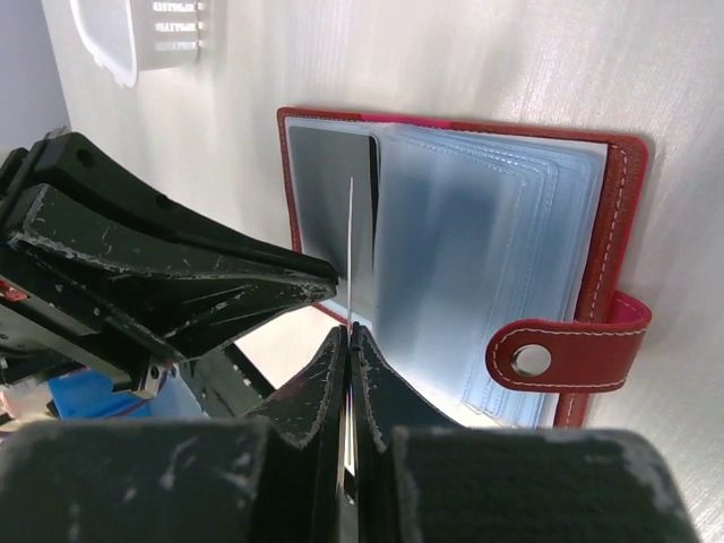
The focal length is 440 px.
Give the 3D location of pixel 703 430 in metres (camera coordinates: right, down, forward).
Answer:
(0.092, 0.042, 0.119)

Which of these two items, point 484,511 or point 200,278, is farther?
point 200,278

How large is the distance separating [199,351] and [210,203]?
5.37 inches

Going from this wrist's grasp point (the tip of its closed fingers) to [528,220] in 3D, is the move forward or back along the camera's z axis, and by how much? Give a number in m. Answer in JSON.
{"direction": "back", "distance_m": 0.021}

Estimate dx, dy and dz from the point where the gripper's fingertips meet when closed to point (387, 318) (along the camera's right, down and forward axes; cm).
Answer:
(1.5, -0.2, 3.9)

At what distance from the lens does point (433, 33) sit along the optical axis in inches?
5.64

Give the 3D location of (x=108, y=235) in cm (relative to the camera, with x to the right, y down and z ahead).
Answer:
(-9.2, -1.4, 15.9)

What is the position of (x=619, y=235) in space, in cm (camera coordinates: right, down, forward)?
(6.8, -1.0, 11.6)

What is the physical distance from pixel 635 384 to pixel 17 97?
736 millimetres

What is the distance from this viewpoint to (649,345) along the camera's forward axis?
0.12 metres

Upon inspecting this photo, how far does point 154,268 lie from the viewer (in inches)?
6.55

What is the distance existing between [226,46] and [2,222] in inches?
5.87

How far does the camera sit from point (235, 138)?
259mm

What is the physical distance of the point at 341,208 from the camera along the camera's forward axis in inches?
7.54

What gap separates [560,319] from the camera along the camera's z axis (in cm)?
13.1

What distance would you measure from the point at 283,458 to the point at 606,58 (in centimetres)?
12.2

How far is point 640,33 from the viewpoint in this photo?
103 mm

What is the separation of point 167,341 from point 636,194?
0.607 feet

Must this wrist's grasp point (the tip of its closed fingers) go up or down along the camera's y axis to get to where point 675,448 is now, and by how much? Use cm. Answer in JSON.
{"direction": "down", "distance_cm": 2.9}

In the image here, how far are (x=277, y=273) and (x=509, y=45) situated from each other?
0.12 meters

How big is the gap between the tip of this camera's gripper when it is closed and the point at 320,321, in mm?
103

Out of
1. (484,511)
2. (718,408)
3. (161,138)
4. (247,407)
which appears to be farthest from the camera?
(247,407)

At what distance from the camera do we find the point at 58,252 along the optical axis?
14.7cm

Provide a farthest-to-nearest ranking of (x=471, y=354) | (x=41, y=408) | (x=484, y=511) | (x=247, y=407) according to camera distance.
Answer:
(x=41, y=408) → (x=247, y=407) → (x=471, y=354) → (x=484, y=511)

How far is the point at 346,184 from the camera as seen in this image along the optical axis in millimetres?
185

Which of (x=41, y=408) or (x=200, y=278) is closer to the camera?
(x=200, y=278)

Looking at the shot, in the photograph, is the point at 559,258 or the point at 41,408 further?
the point at 41,408
